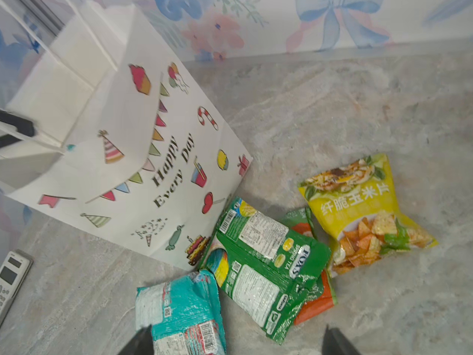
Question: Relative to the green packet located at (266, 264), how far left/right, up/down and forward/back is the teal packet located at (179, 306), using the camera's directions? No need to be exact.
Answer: Left: 122 mm, then down: 62 mm, then forward: 25 mm

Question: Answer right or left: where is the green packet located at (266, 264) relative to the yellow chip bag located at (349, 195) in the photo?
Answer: Left

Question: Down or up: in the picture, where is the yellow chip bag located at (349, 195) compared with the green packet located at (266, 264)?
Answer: Up

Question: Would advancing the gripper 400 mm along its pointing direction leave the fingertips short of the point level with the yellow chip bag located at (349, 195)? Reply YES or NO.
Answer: NO

